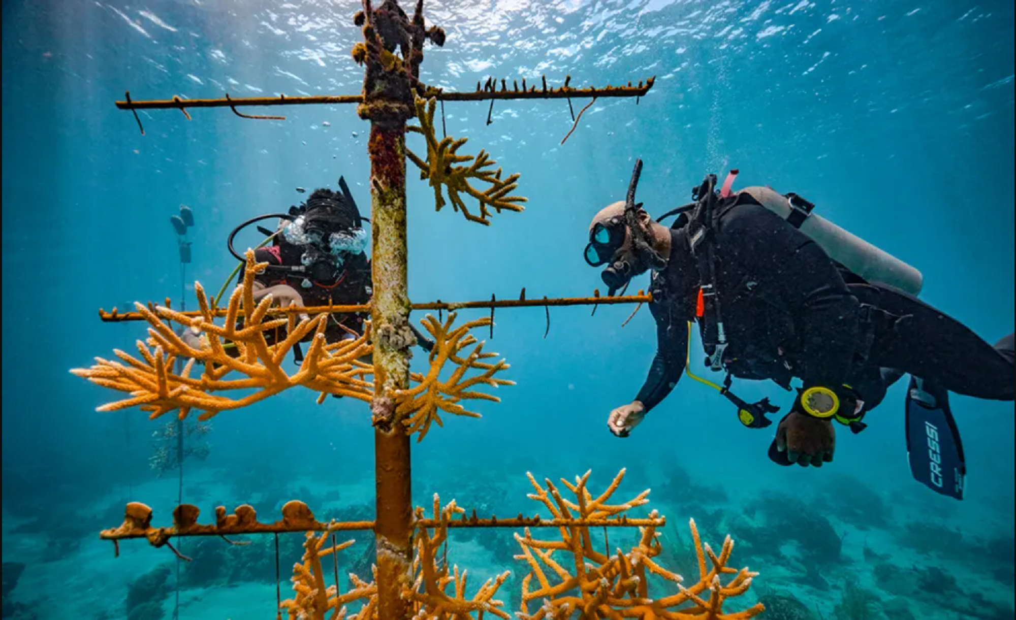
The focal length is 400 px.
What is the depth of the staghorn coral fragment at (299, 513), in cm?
189.9
